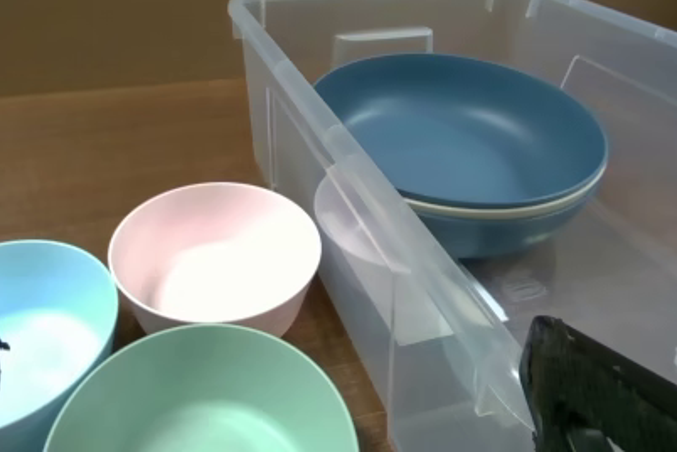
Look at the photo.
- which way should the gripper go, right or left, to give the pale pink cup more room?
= right
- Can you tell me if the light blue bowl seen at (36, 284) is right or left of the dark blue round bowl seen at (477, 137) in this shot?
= left
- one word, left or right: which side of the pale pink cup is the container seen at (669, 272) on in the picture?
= right
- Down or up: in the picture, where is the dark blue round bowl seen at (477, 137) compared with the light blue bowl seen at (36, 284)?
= up
